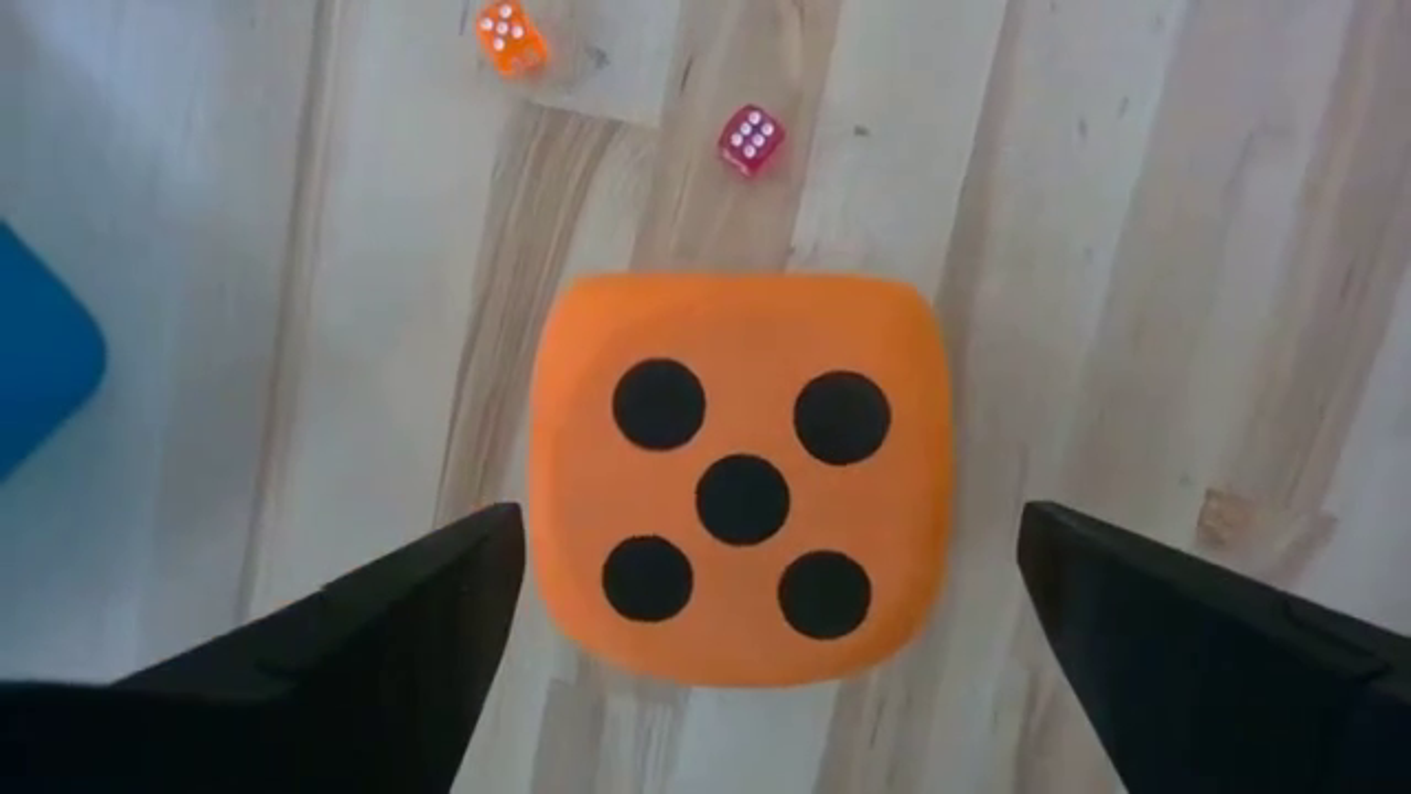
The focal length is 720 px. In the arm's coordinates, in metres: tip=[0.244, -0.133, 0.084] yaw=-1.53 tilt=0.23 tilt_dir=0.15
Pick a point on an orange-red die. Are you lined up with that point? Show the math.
Orange-red die: at (744, 466)
Spot straight below the gripper: (771, 497)
Gap right in the image ≈ -0.005 m
Gap up in the image ≈ 0.005 m
Image right, in the arm's axes = (cos(yaw), sin(yaw)) = (cos(-1.53), sin(-1.53)) = (0.041, -0.999)
Image up, in the arm's axes = (-sin(yaw), cos(yaw)) = (0.999, 0.041)
Move = gap right × image right + gap up × image up = -0.005 × (0.041, -0.999) + 0.005 × (0.999, 0.041) = (0.005, 0.005) m
New position = tip + move = (0.244, -0.133) + (0.005, 0.005) = (0.249, -0.128) m
Distance to move = √(0.005² + 0.005²) = 0.007 m
Lined up (within 0.02 m)? 0.007 < 0.02, so yes
